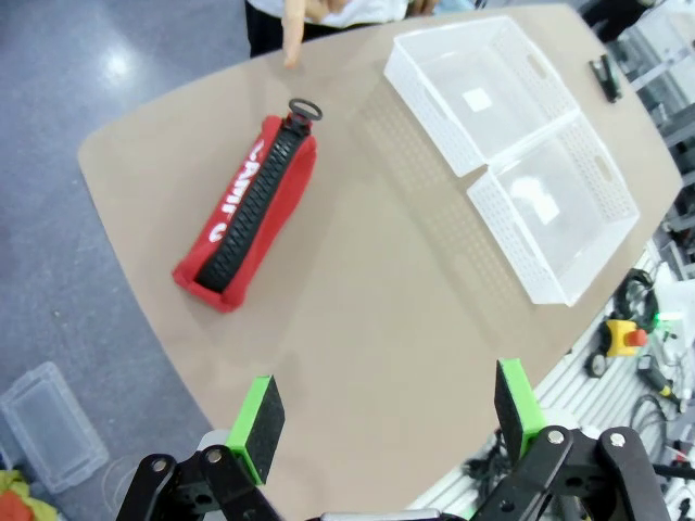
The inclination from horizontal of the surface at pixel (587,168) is 82°.
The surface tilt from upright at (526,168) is 89°.
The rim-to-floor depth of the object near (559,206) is 2.8 inches.
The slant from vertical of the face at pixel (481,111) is 90°.
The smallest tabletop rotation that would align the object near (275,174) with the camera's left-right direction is 64°.
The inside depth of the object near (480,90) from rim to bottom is 2.8 inches.
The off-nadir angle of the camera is 20°.
